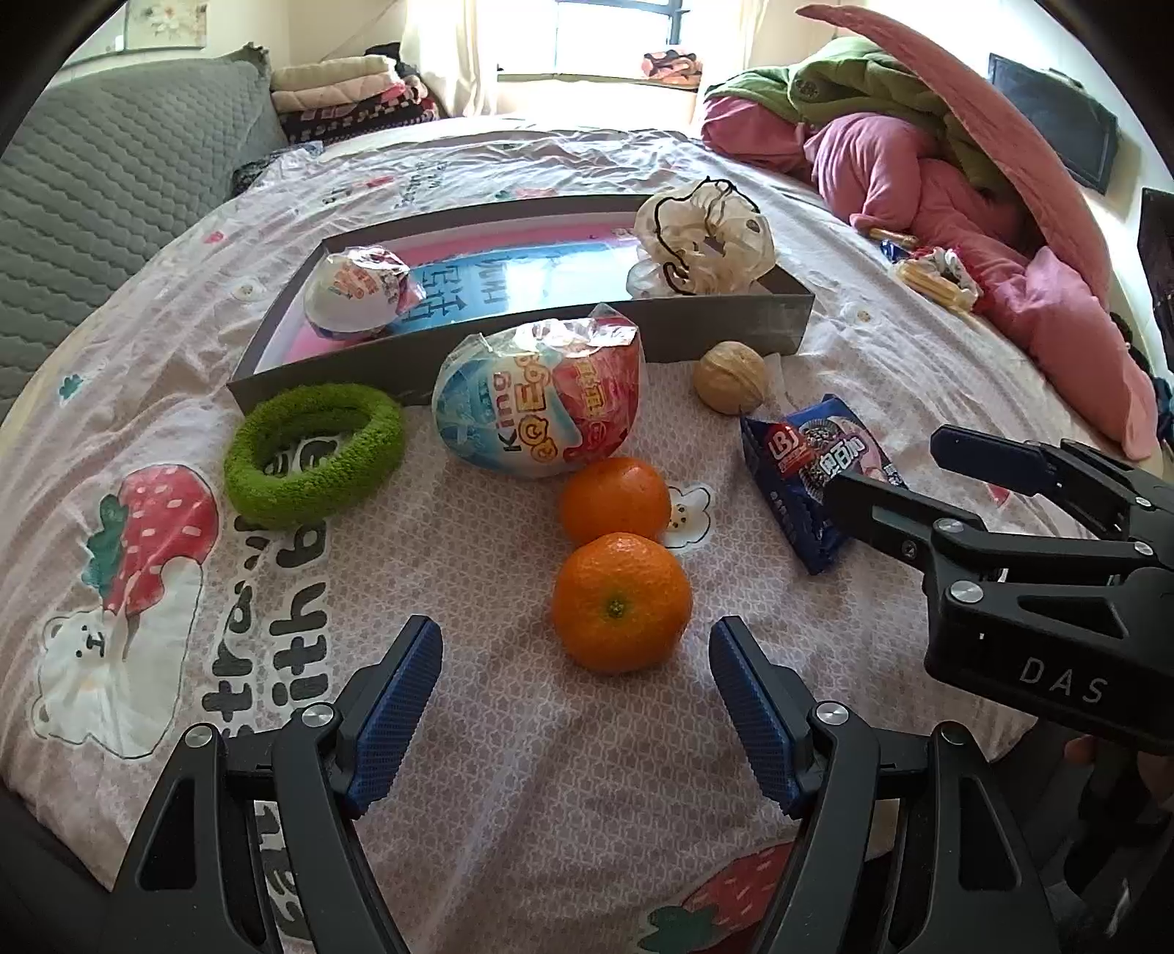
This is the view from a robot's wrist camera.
Operator: Is the big wrapped egg at (540, 400) or the walnut the larger object in real life?
Robot: the big wrapped egg
Operator: In the image, does the big wrapped egg at (540, 400) appear up or down from the cream scrunchie?
Robot: down
Operator: To end up at the smaller wrapped egg at (362, 291), should the cream scrunchie be nudged left or right?
Robot: left
Operator: In camera depth, does carrying the grey tray at (734, 323) to the big wrapped egg at (540, 400) take it farther from the lens or closer to the lens?
Robot: closer
Operator: For the big wrapped egg at (540, 400), the stationary target, which direction must the walnut be moved horizontally in the image?
Robot: left
